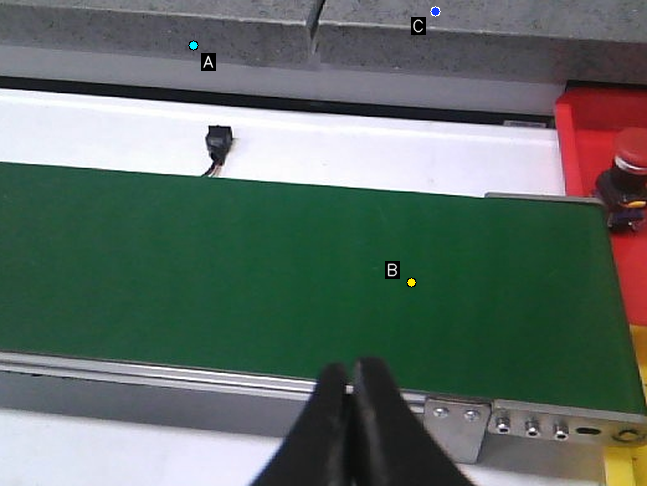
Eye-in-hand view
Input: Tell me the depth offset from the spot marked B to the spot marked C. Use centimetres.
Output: 15.8 cm
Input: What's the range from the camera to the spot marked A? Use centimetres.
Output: 54.7 cm
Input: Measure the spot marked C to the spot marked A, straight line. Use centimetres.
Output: 21.3 cm
